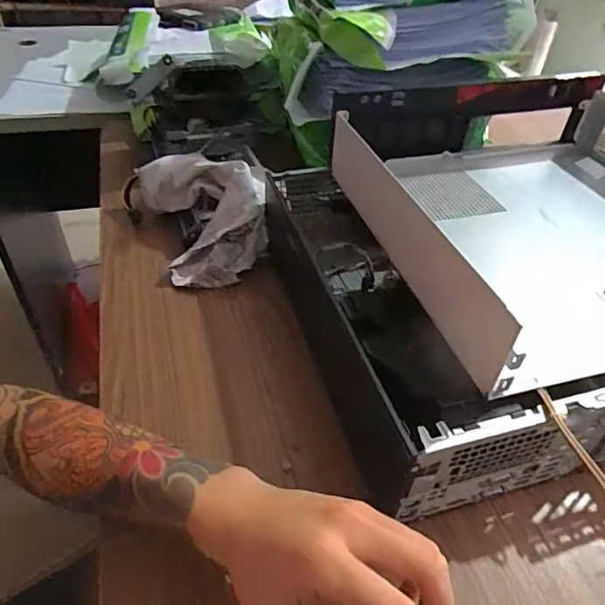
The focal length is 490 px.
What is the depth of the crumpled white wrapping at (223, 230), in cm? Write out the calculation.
Edge pixels: (196, 152), (196, 287)
True size ≈ 16.1 cm
Size in the image = 287 - 152 = 135 px
Depth = focal length · true size / size in the image = 490 · 16.1 / 135 = 58.4 cm
